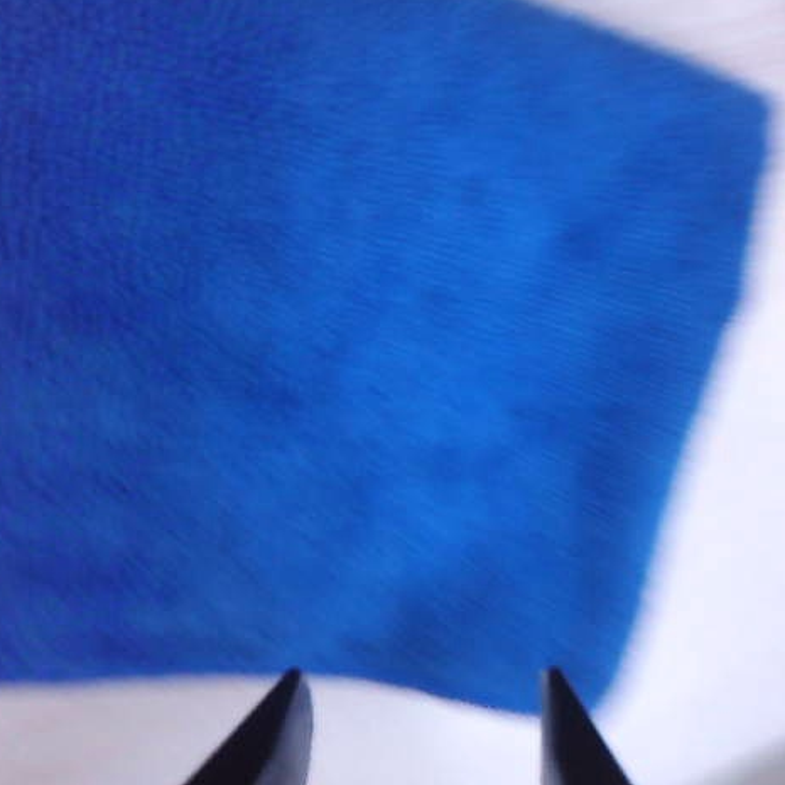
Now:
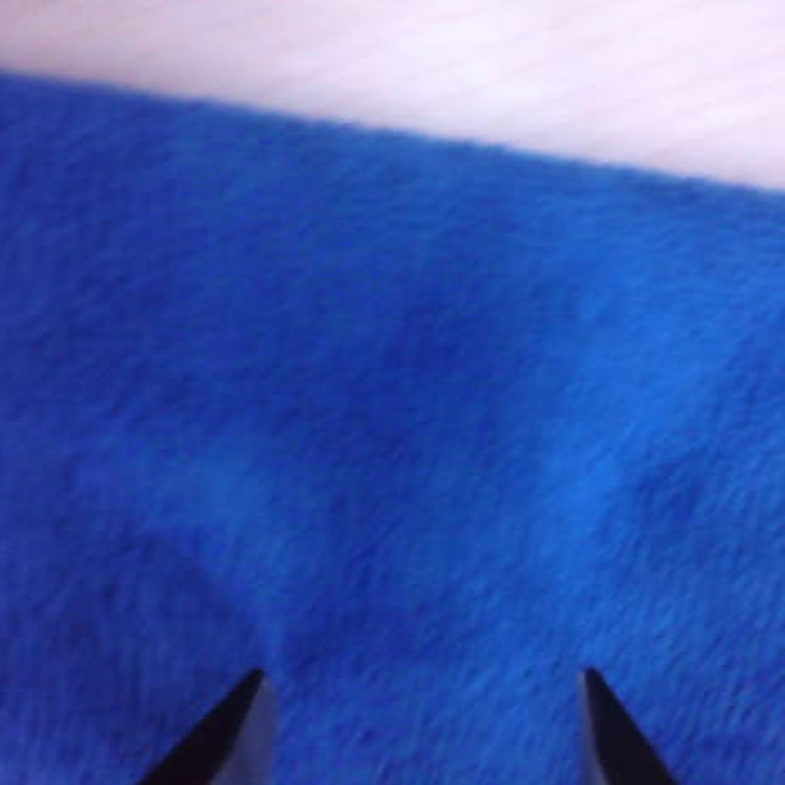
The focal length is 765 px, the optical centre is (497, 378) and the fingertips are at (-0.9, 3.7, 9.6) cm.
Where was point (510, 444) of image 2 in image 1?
[492, 193]
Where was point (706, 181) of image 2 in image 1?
[620, 35]
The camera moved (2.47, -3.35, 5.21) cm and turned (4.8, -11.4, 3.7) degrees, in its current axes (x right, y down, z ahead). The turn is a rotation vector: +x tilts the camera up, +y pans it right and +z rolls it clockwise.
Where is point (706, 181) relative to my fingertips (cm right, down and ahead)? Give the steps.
In image 1: (620, 35)
Lens distortion: small
Corrected for the turn = (620, 35) rotated by (-4.8, 11.4, -3.7) degrees = (755, 82)
Shift in y = 82 - 181 = -99 px
Pixels from centre = 82 - 378 = -296 px
Depth = (focal length * move down - pixels from centre * move ahead) / shift = (765 * (-3.35) - (-296) * 5.21) / (-99) = (-2562.75 - (-1542.16)) / (-99) = -1020.59 / (-99) = 10.3 cm
Right of the camera = (x - centre x) * depth / focal length = (706 - 497) * 10.3 / 765 = 2.8 cm
Down from the camera = (y - centre y) * depth / focal length = (181 - 378) * 10.3 / 765 = -2.7 cm
From the fingertips = (right, down, depth) - fingertips = (2.8, -2.7, 10.3) - (-0.9, 3.7, 9.6) = (3.7, -6.4, 0.7) cm
Would closing now pinch that exact spot? no
